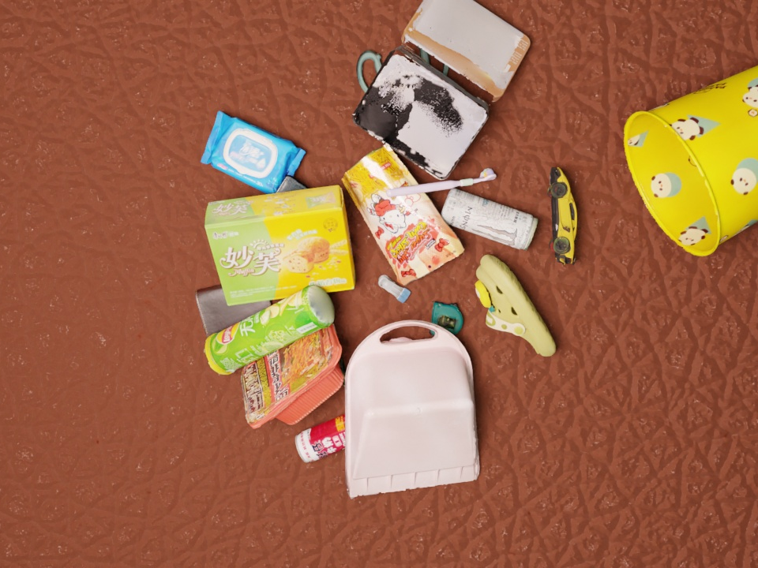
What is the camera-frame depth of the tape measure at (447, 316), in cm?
118.3
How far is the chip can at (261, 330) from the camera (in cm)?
114.6
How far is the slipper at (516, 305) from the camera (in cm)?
114.4
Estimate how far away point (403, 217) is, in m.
1.115
